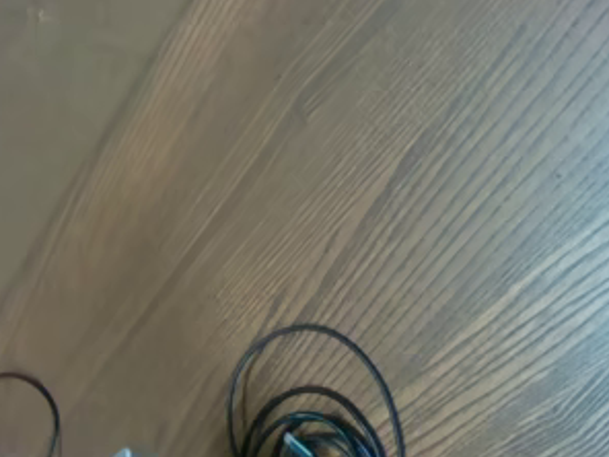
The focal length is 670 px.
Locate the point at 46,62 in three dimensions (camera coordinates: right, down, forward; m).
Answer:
(-0.214, -0.137, 0.579)

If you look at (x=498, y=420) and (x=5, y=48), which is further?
(x=5, y=48)

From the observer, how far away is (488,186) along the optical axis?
1.430 ft

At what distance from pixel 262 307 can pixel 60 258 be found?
0.273 meters

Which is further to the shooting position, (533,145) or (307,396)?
(307,396)

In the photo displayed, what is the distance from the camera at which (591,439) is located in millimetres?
390

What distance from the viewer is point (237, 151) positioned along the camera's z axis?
0.567m

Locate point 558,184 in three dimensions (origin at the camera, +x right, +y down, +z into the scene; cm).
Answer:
(15.9, -2.7, 40.8)

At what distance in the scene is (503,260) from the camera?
0.428 metres

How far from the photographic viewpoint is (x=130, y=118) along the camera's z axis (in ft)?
2.128

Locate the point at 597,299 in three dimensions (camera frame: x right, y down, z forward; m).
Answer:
(0.178, 0.043, 0.392)

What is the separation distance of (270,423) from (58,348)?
0.934 ft

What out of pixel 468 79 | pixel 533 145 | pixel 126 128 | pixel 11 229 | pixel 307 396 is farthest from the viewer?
pixel 11 229

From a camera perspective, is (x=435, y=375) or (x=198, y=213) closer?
(x=435, y=375)

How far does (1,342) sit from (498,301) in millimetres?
585

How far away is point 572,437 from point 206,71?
0.412 meters

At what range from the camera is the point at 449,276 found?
0.450m

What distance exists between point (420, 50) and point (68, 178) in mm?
392

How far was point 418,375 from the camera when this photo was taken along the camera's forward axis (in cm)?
46.1

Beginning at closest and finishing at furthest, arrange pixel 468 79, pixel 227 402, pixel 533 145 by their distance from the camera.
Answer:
1. pixel 533 145
2. pixel 468 79
3. pixel 227 402

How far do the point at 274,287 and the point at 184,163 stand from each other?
148 millimetres

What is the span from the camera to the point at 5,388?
2.511 feet

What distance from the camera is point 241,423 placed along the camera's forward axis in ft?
1.826
